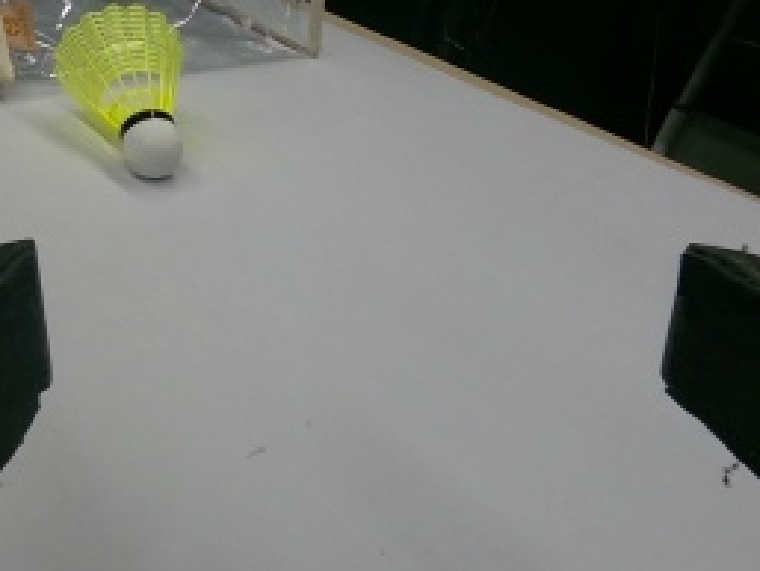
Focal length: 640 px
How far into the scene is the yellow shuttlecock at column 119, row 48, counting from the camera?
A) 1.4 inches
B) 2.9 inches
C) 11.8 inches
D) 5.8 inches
C
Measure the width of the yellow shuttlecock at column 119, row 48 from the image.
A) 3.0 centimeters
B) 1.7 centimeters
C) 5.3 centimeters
C
